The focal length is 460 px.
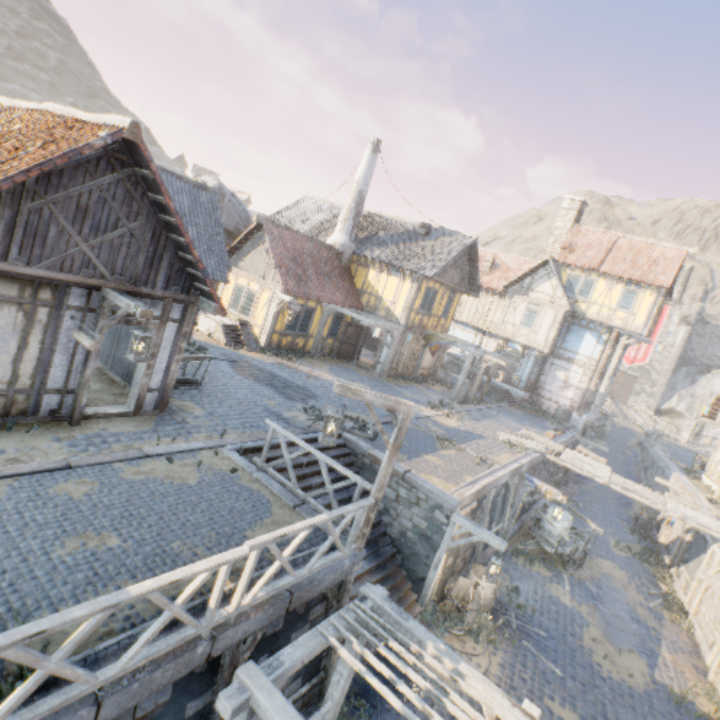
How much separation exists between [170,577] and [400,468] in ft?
29.8

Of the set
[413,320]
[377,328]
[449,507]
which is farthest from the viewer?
[413,320]

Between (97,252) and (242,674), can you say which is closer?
(242,674)

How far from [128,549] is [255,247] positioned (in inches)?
680

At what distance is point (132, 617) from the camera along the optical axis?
5.89 m

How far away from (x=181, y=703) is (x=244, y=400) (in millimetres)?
9024

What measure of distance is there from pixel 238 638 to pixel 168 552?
1.66 m

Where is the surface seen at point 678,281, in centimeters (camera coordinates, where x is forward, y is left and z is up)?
(6050, -4203, 1049)

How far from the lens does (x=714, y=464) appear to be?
88.1 ft

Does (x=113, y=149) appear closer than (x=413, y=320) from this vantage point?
Yes

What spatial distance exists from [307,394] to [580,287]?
70.2 ft

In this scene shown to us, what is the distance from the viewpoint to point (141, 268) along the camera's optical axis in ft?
31.0

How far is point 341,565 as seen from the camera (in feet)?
27.2

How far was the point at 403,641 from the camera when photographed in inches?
292

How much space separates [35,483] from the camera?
7.62 metres

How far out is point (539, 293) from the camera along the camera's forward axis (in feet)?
102

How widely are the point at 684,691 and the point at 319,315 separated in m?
19.2

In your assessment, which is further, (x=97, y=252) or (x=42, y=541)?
(x=97, y=252)

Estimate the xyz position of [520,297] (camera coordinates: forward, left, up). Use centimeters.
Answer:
(3167, -1108, 438)

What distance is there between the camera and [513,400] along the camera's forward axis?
31215 mm

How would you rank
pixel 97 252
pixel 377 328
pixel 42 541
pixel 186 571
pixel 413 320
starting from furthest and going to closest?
pixel 413 320, pixel 377 328, pixel 97 252, pixel 42 541, pixel 186 571

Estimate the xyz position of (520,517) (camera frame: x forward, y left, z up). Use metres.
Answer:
(20.80, -7.11, -6.89)

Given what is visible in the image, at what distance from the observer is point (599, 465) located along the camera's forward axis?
21041mm
